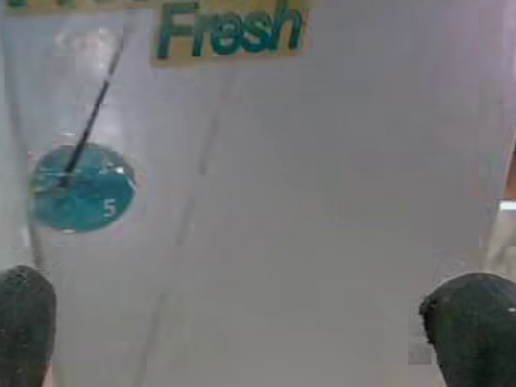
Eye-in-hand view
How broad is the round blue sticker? roughly 7.4 cm
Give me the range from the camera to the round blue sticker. roughly 44.4 cm
